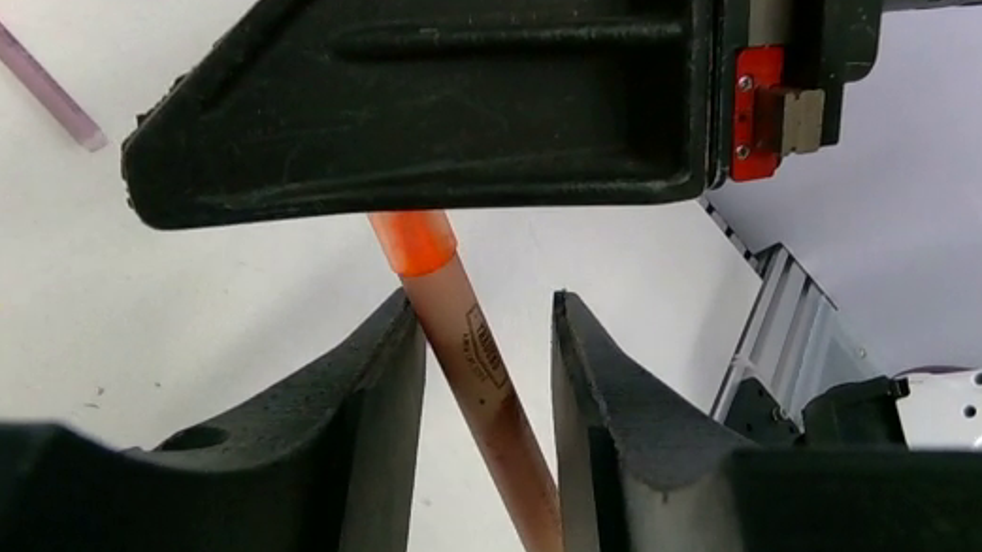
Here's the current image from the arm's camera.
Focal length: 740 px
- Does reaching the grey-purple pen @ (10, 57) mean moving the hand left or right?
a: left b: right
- a: left
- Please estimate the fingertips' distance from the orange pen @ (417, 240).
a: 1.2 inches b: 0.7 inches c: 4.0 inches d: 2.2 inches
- a: 1.2 inches
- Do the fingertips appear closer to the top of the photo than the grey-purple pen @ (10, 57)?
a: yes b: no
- b: no
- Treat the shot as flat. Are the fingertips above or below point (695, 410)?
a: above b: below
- a: above
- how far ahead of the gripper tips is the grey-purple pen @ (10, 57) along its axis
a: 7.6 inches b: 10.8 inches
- a: 7.6 inches
